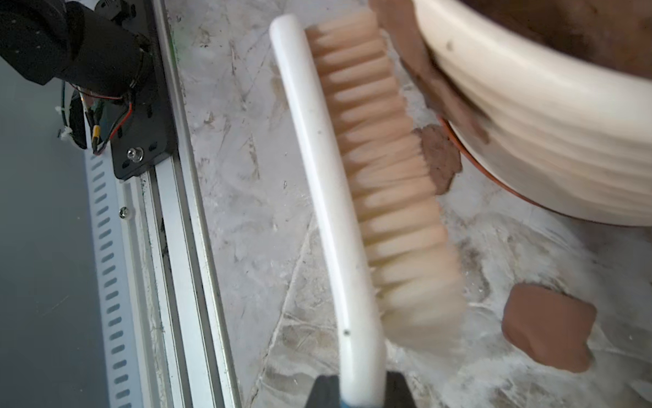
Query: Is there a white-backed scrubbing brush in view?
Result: Yes.
